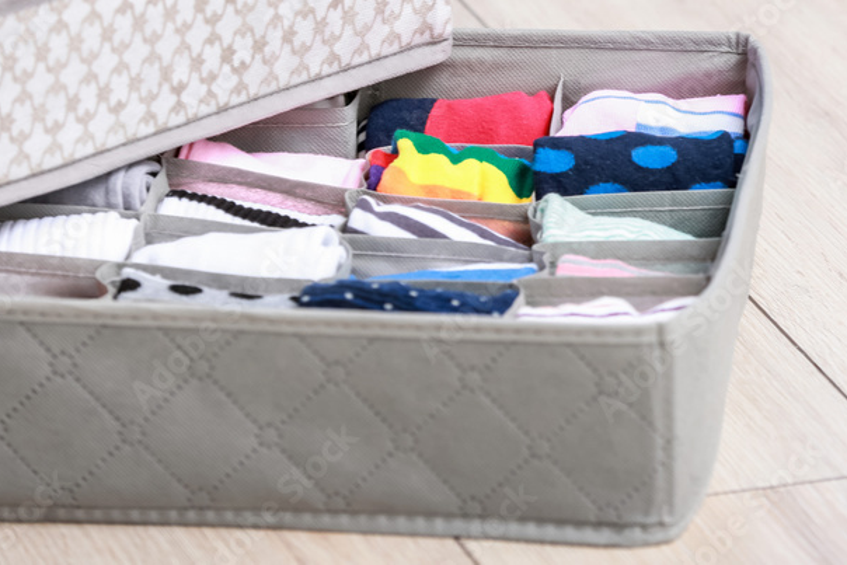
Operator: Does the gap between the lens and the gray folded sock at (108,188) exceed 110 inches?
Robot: nope
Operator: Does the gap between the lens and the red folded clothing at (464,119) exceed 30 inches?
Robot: yep
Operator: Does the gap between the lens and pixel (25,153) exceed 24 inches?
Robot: yep
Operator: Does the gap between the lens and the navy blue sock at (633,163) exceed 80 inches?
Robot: nope
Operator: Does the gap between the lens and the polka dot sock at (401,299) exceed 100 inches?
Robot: nope
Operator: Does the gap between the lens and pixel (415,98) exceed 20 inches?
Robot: yep
